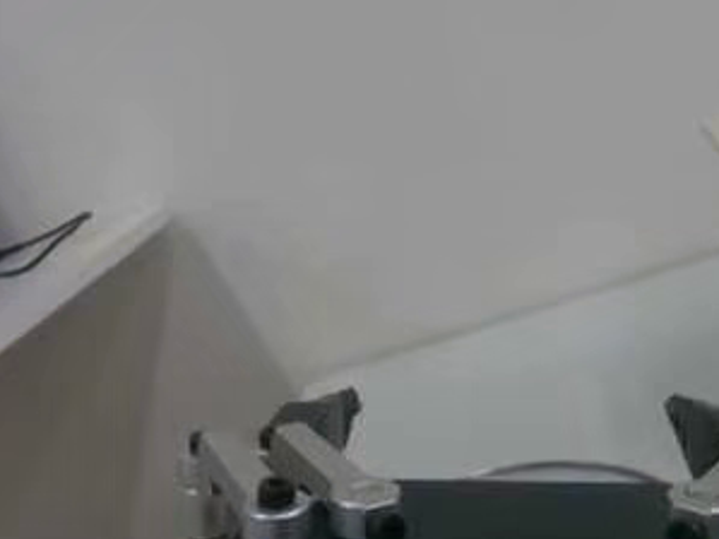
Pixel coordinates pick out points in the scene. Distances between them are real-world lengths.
As the crow flies, pixel [585, 415] to pixel [63, 417] is 21.3 inches.
In this image, the depth of pixel [268, 395] is roughly 31.9 inches.
The distance from the camera to pixel [162, 374] is 32.2 inches.
The 3D distance between pixel [162, 374] and pixel [429, 210] comes to 12.3 inches.
From the camera's viewpoint, the farther of pixel [426, 172] and pixel [585, 415] is pixel [426, 172].
Of pixel [429, 210] and pixel [63, 417], the one farther from the camera is pixel [63, 417].
Taking depth into account, pixel [426, 172] and pixel [458, 97] are 2.9 inches apart.
The camera sees pixel [458, 97] at a depth of 26.7 inches.
